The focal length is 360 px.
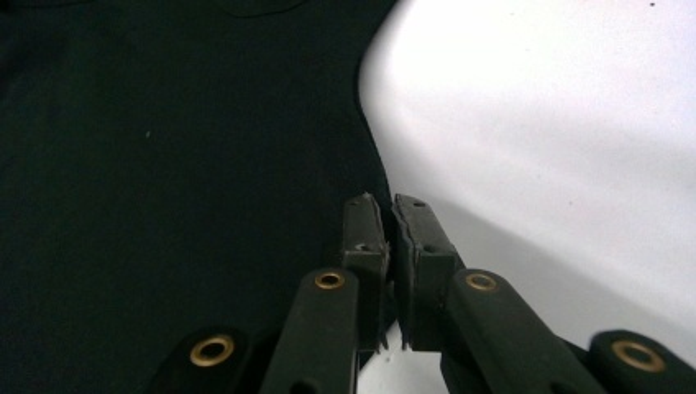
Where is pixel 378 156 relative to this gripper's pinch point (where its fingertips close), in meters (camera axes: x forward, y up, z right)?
(0.038, 0.023, 0.004)

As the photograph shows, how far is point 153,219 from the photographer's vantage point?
0.572ft

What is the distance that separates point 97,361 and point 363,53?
0.181 meters

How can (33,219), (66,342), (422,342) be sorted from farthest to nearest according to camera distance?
(33,219) > (66,342) > (422,342)

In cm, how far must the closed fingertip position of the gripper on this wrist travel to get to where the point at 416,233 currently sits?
3.0

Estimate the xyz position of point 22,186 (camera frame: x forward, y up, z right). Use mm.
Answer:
(215, 6, -197)

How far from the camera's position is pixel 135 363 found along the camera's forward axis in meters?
0.132

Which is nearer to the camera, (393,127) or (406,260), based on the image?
(406,260)

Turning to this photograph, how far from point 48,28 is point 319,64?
0.255 metres

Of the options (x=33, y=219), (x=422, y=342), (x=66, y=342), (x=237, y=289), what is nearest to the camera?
(x=422, y=342)

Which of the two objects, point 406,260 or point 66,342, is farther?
point 66,342

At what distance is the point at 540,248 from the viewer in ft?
0.388

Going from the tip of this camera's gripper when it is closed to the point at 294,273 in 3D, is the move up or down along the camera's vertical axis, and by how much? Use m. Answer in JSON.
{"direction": "down", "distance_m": 0.021}

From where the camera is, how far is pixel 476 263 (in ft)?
0.402

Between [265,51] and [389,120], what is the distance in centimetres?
9.4

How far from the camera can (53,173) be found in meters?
0.212

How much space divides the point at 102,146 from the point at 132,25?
0.109 metres

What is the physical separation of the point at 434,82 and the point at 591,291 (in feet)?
0.339

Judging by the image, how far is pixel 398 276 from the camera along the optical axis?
0.293 feet

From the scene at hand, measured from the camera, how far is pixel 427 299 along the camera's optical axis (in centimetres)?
7.6

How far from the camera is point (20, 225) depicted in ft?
0.655

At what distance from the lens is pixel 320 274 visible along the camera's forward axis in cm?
7.3

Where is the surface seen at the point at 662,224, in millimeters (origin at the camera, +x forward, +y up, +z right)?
(111, -9, 98)

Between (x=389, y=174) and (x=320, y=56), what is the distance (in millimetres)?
85

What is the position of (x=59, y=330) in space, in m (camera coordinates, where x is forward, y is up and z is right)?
(0.161, -0.061, -0.131)

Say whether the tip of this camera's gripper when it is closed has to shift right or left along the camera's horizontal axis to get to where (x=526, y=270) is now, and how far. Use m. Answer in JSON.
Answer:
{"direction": "right", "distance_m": 0.050}

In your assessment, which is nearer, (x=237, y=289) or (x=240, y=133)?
(x=237, y=289)
